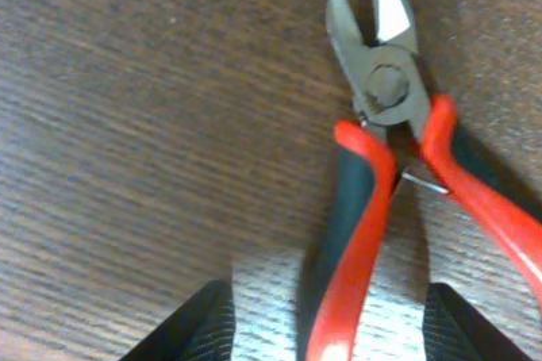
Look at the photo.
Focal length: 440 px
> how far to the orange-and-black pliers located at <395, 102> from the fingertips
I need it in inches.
1.8
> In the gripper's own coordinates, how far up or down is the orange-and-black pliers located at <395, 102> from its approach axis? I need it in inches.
up: 1.6
